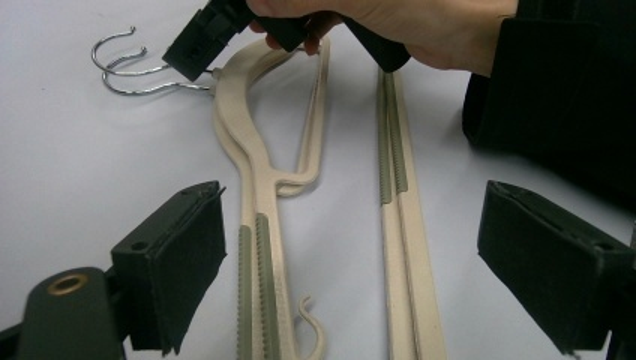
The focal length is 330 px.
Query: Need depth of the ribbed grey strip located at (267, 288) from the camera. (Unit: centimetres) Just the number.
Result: 14.7
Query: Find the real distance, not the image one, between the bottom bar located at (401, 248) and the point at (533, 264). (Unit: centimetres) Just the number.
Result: 9.3
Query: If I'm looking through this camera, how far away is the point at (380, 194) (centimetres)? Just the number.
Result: 18.7
